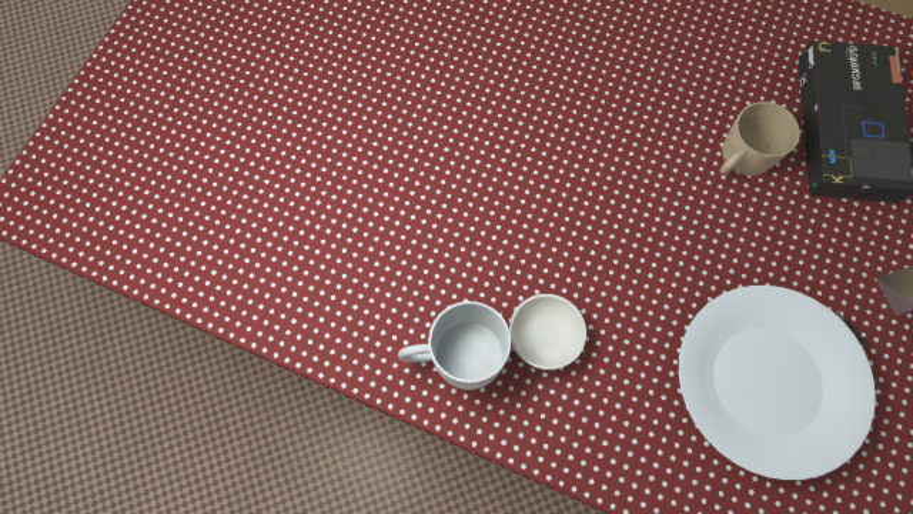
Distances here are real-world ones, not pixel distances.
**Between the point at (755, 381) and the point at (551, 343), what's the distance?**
9.1 inches

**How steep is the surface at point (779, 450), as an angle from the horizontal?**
25 degrees

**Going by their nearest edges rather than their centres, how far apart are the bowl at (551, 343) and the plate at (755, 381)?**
4.1 inches

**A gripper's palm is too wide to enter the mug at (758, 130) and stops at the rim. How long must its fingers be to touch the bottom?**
2.2 inches

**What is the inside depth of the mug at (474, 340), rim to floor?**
2.8 inches

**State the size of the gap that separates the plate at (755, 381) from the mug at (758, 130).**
5.5 inches

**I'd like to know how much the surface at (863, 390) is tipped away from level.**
29 degrees

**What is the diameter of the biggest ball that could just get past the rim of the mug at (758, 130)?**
2.8 inches

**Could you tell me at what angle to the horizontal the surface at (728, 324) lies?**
24 degrees

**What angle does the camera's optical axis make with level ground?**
71 degrees

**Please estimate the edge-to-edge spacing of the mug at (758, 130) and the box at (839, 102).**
1.4 inches

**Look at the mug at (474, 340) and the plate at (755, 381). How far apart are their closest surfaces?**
7.5 inches

